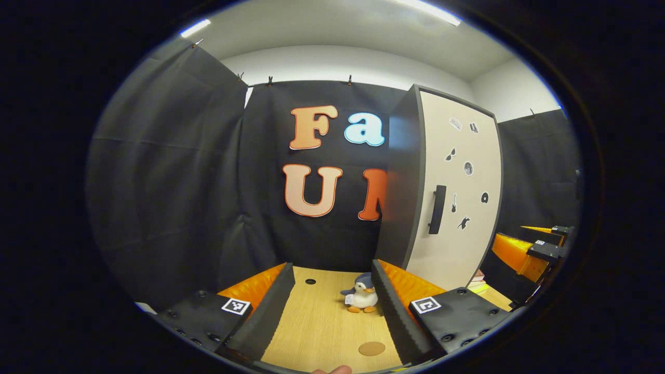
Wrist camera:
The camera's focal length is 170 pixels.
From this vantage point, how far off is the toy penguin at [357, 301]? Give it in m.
Close to 0.515 meters.
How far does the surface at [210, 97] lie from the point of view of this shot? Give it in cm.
55.5 centimeters from the camera.
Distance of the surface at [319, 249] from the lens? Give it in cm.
Looks like 90.9 centimeters.
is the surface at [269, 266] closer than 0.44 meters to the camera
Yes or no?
No
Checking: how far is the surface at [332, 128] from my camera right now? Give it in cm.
90.6 centimeters or so.
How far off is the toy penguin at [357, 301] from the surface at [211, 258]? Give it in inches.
It's about 27.9 inches.
